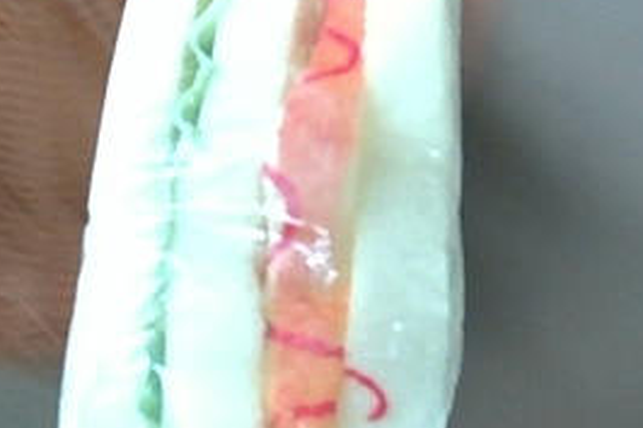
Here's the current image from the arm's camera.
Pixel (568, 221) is 0.0 inches above the work surface.
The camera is 12.0 inches above the work surface.
